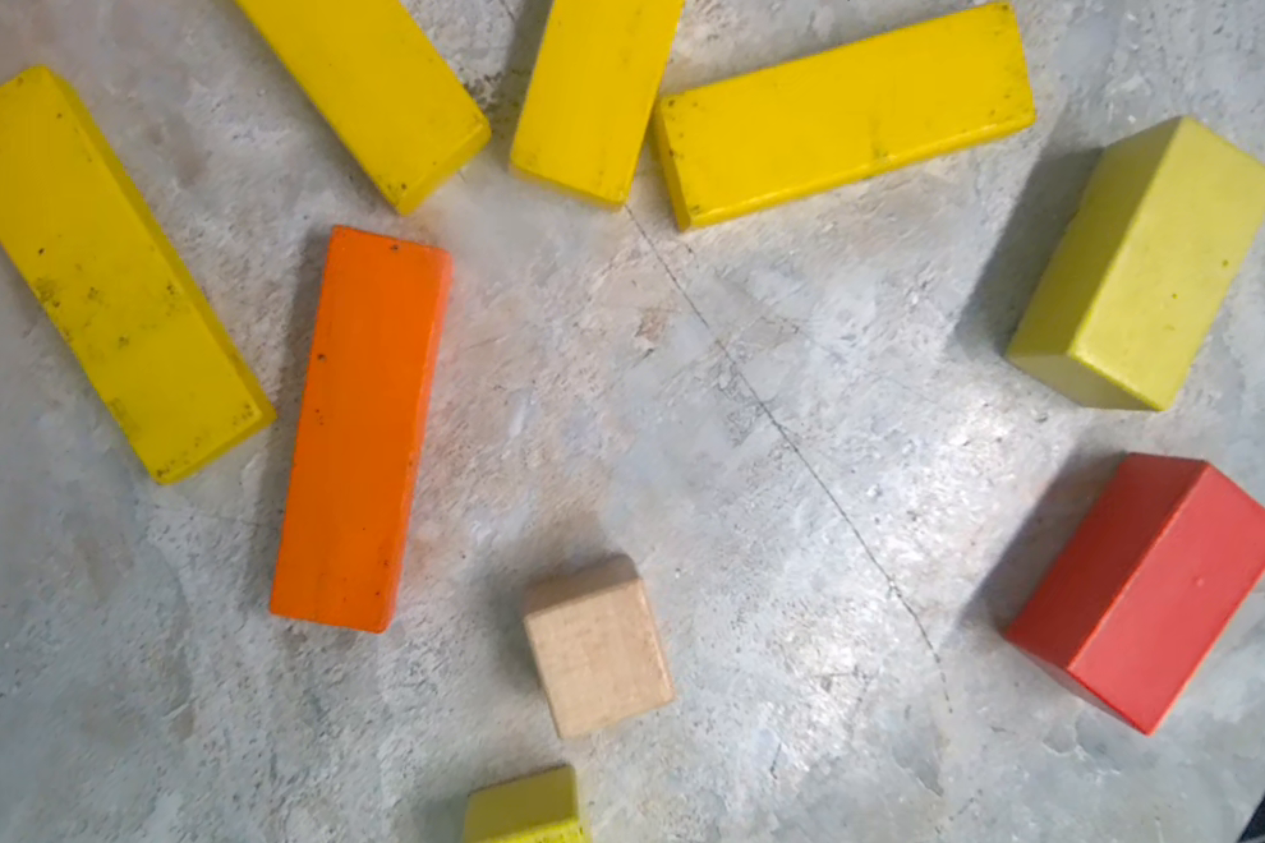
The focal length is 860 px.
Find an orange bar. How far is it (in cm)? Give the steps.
Position in the image: (386, 280)
Endpoints: (328, 623), (393, 240)
Size in pixels = √((393 − 328)² + (623 − 240)²) = 388 px
Physical size ≈ 8.7 cm
Distance from the camera = focal length × physical size ÷ size in pixels = 860 × 8.7 ÷ 388 = 19.3 cm
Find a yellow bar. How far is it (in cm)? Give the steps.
Position in the image: (879, 104)
Endpoints: (663, 168), (1025, 63)
Size in pixels = √((1025 − 663)² + (168 − 63)²) = 377 px
Physical size ≈ 9.2 cm
Distance from the camera = focal length × physical size ÷ size in pixels = 860 × 9.2 ÷ 377 = 21.0 cm
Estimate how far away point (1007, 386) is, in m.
0.231
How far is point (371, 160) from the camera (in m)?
0.201
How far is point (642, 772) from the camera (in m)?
0.229
